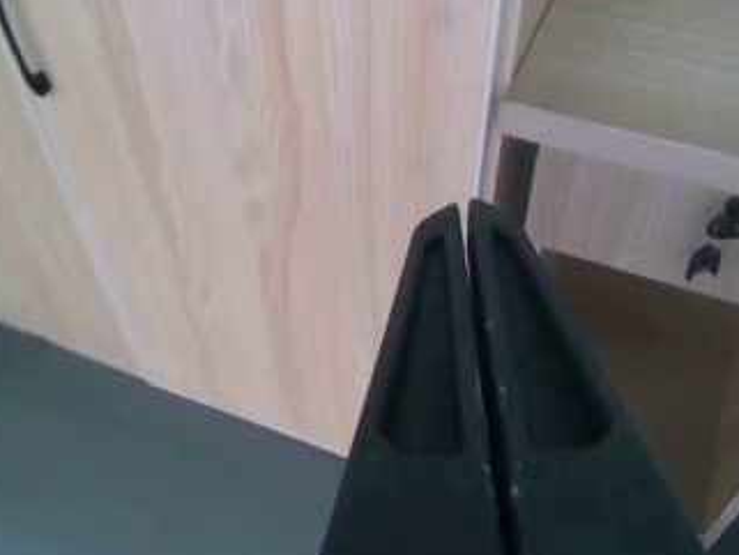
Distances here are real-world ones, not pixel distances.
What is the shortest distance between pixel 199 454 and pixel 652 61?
692mm

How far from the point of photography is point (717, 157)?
0.485 meters

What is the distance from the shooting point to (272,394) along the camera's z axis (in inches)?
34.16

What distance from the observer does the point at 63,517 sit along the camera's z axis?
90.9cm

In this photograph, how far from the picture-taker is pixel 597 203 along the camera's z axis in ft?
1.833

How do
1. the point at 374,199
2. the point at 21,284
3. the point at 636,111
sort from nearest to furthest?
the point at 636,111
the point at 374,199
the point at 21,284

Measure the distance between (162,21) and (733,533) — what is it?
34.91 inches

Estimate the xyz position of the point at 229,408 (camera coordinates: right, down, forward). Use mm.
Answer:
(-172, 158, 923)

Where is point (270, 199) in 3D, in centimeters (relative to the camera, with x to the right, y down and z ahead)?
(-8.7, -6.8, 65.3)

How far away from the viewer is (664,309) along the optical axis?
1.021 metres

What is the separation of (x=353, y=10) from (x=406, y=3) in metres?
0.038

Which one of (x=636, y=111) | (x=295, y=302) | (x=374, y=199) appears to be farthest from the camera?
(x=295, y=302)

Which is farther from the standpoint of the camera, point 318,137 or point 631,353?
point 631,353

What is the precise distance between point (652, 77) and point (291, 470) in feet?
2.060

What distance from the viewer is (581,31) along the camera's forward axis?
562mm

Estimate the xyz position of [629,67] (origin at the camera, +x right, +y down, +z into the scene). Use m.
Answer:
(0.186, -0.151, 0.536)

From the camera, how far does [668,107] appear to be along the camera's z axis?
0.512 metres

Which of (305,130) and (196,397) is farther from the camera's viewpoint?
(196,397)

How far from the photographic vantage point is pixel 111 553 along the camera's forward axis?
88.4cm

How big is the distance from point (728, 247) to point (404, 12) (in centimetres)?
28.3

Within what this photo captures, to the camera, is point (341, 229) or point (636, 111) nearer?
point (636, 111)

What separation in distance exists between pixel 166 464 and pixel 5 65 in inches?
20.02

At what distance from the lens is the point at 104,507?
914 mm
